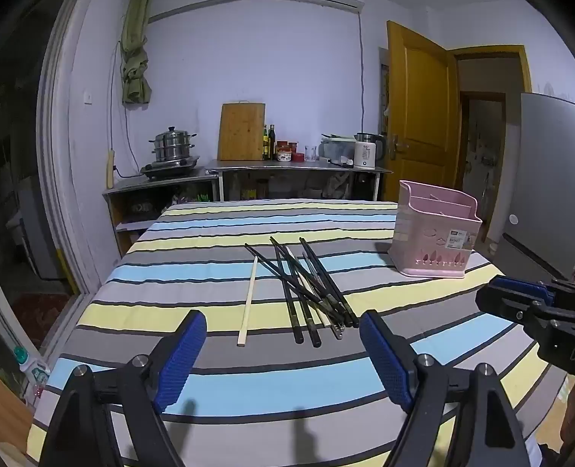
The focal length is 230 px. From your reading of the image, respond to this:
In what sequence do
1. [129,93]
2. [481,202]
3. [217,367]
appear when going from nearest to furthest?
[217,367] < [129,93] < [481,202]

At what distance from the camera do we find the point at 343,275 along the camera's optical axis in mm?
341

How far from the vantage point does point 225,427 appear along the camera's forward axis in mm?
133

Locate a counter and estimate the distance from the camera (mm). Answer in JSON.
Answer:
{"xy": [294, 168], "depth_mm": 1297}

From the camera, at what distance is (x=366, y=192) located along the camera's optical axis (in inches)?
66.27

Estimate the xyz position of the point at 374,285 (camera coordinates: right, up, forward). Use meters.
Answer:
(0.126, -0.074, 0.315)

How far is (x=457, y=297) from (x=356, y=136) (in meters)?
1.334

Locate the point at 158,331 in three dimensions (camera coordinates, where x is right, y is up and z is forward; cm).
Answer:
(-14.8, -11.0, 21.9)

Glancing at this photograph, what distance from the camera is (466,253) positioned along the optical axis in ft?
1.037

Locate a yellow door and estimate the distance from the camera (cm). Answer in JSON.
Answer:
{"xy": [419, 113], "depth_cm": 139.5}

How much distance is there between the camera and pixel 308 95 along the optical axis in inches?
61.46

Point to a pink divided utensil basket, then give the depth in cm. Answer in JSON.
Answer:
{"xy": [434, 230], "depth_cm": 30.8}

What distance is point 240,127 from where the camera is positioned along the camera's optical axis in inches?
59.82

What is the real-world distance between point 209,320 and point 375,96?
2.062 meters

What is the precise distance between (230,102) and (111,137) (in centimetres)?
86.8

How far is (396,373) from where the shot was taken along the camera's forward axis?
0.212ft

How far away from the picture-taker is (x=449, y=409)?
0.420ft

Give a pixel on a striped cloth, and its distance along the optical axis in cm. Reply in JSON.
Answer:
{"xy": [211, 364], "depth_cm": 19.1}

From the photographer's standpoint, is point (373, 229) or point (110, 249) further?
point (110, 249)

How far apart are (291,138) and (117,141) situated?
1.259m
